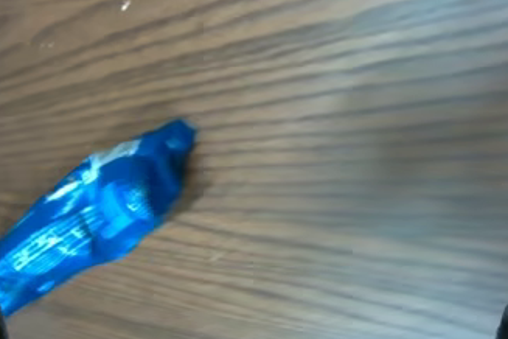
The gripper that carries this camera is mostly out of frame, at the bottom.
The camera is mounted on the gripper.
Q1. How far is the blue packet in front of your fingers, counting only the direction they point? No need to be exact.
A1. 15cm

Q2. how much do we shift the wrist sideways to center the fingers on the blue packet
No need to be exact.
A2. left 8cm

